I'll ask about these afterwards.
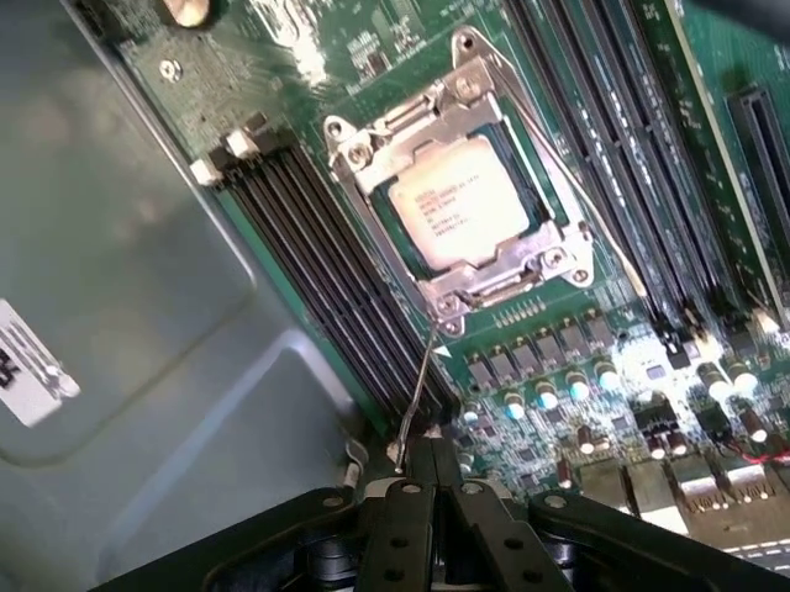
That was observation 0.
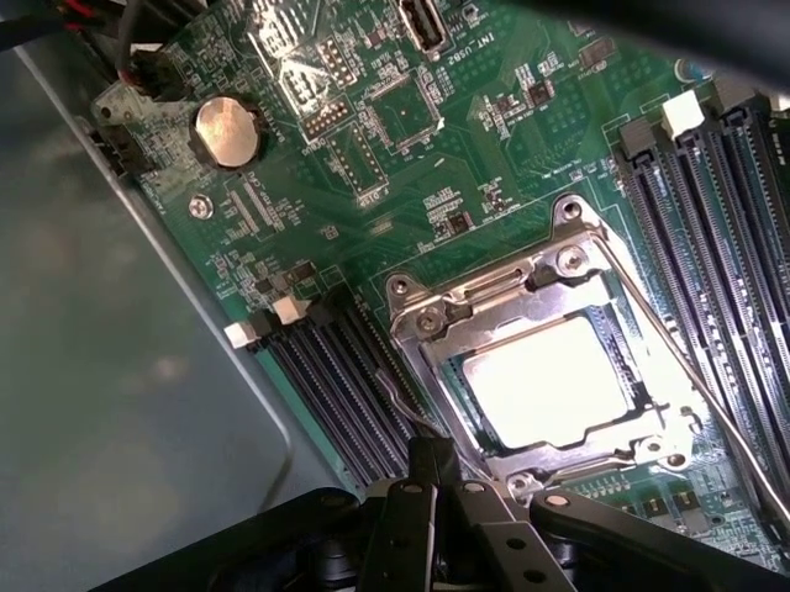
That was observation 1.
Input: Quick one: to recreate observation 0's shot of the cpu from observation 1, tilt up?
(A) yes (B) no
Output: (B) no
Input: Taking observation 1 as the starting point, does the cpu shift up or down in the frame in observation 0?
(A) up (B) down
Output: (A) up
